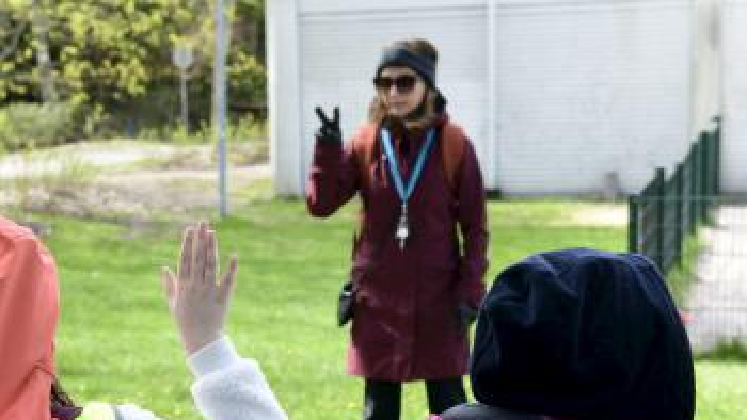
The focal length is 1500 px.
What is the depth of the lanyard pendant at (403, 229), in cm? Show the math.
Opposite edges: (406, 213), (399, 247)
True span ≈ 12.7 cm
Span in the image = √((406 - 399)² + (247 - 213)²) = 35 px
Depth = focal length · true span / span in the image = 1500 · 12.7 / 35 = 544.3 cm
